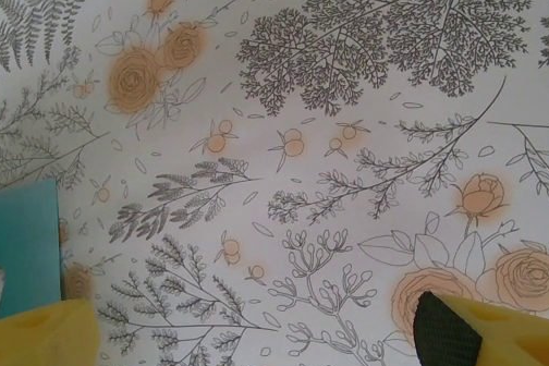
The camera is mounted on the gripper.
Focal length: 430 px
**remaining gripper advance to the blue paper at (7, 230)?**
19.3 centimetres from the fingertips.

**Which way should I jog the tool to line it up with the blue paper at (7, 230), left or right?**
I'm going with left.

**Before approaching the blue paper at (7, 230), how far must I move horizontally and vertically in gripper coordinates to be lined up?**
It's 18.3 centimetres to the left and 11.2 centimetres down in the gripper's frame.

